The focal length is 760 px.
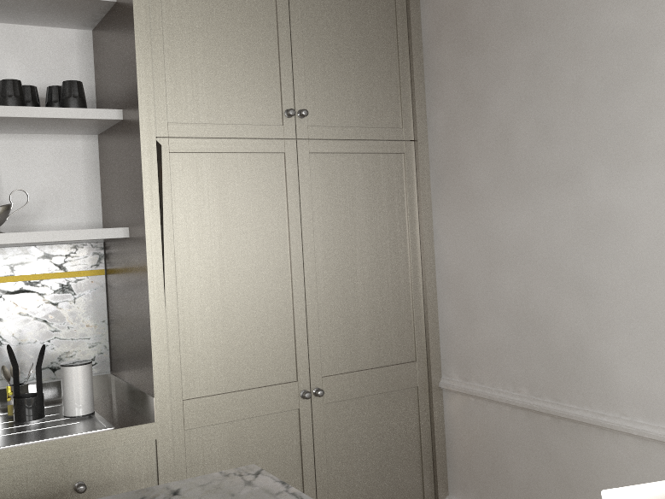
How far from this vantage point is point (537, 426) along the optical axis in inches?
92.6

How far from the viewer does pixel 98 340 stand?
8.76 ft

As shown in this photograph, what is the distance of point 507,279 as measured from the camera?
2422mm

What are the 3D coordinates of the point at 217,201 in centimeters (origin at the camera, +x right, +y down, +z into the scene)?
(-36, -15, 237)

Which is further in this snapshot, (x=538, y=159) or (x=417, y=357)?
(x=417, y=357)

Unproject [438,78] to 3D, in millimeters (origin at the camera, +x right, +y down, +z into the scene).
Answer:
(375, -607, 2662)

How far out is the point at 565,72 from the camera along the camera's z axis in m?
2.15

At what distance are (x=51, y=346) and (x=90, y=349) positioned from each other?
13 centimetres

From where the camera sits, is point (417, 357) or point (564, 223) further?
point (417, 357)

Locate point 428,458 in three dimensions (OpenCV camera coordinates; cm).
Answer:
(35, 75, 275)

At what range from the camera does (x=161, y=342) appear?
2.25 m

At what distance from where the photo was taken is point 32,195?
8.46 feet

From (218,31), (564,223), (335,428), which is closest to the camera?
(564,223)

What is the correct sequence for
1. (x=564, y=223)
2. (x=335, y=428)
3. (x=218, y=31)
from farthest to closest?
(x=335, y=428) > (x=218, y=31) > (x=564, y=223)

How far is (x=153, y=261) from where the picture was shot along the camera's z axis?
2237 millimetres

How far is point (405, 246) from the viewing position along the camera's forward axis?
107 inches

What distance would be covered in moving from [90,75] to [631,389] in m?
2.03

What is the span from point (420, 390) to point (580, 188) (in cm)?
98

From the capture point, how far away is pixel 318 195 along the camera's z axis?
8.35ft

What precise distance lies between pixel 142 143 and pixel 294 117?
0.53 metres

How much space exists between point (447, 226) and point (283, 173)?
0.62 metres

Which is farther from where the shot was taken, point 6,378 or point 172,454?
point 6,378

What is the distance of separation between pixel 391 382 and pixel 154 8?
4.80 ft
